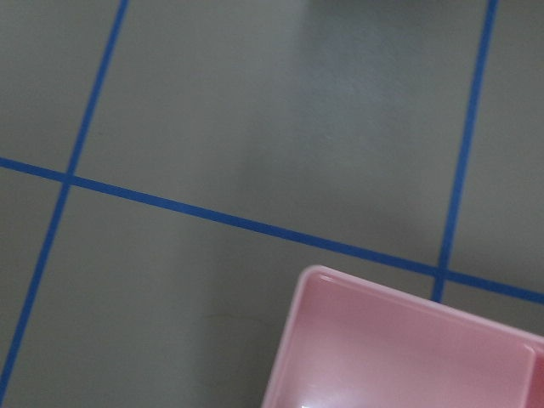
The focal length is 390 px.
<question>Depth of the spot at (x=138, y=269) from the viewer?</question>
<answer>around 41.7 centimetres</answer>
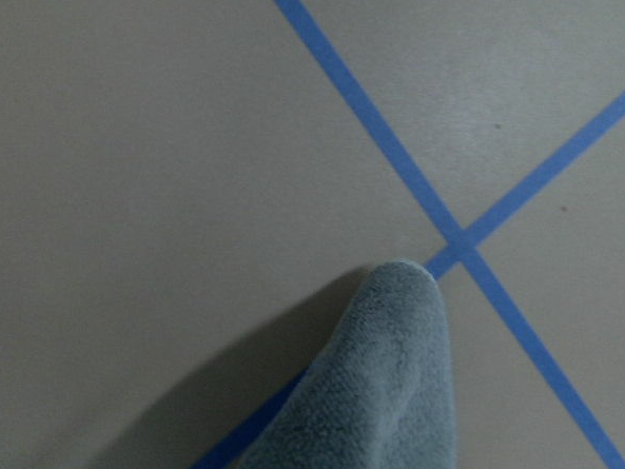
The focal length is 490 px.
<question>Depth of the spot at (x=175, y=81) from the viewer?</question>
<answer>around 20.3 centimetres</answer>
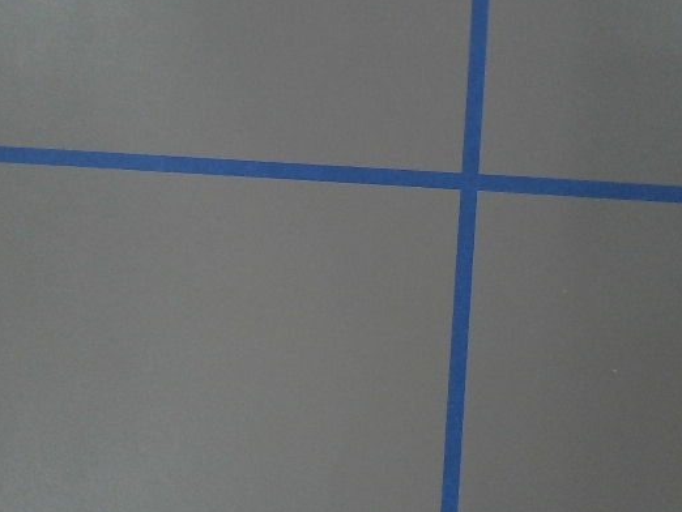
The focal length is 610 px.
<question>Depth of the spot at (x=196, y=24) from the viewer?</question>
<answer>around 37.5 centimetres</answer>
